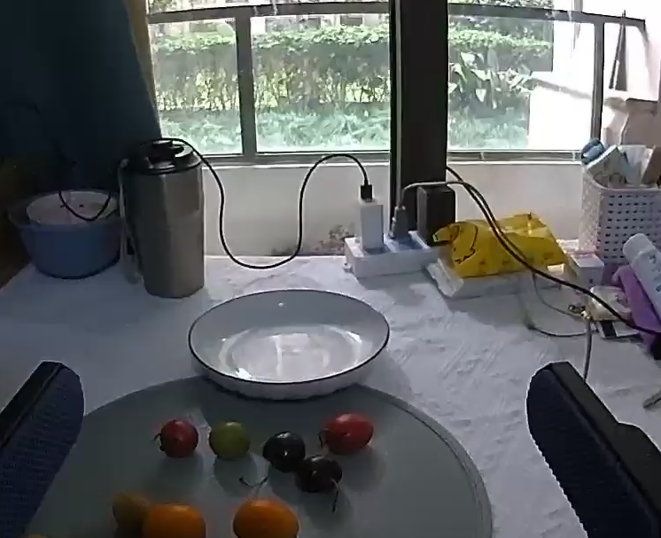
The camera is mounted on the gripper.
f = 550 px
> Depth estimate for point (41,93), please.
~0.677m
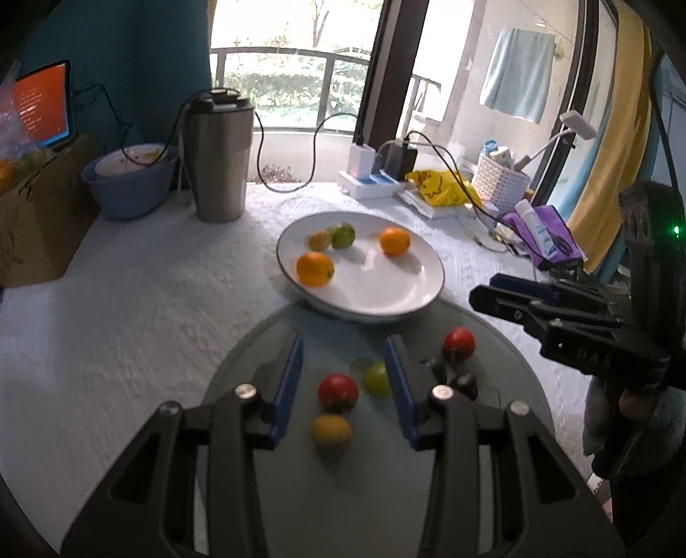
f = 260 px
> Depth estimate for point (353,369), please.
~0.202m
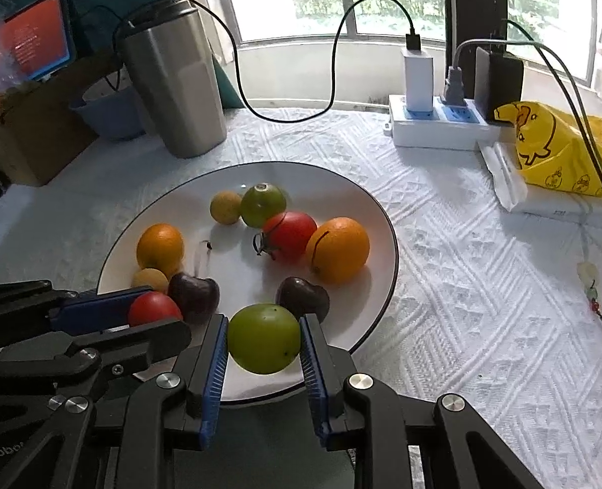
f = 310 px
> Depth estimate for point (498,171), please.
~0.209m
